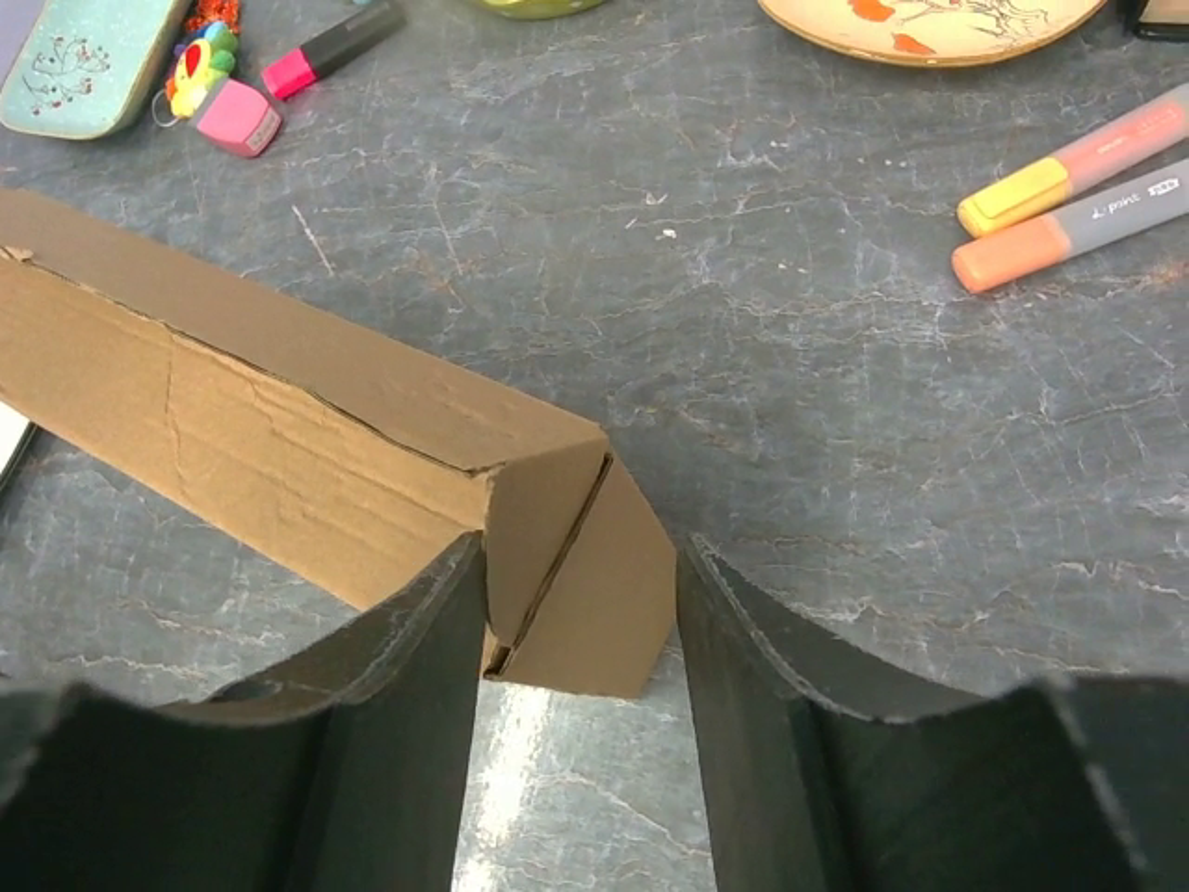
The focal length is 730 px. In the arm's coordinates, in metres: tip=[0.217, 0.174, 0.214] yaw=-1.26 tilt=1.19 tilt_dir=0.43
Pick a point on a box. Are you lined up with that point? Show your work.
Box: pixel (337, 446)
Spot straight below the gripper: (705, 622)
Error right in the picture: about -0.061 m
Error up in the picture: about 0.028 m
Picture right, in the arm's axes = (cos(yaw), sin(yaw)) = (cos(-1.26), sin(-1.26)) = (0.306, -0.952)
Picture up, in the arm's axes = (-sin(yaw), cos(yaw)) = (0.952, 0.306)
Move = error right * picture right + error up * picture up = -0.061 * (0.306, -0.952) + 0.028 * (0.952, 0.306) = (0.008, 0.067) m
Goal = tip + move = (0.217, 0.174) + (0.008, 0.067) = (0.225, 0.241) m
Length of the move = sqrt(0.008^2 + 0.067^2) = 0.067 m
Lined up (within 0.02 m)? 0.067 >= 0.02, so no
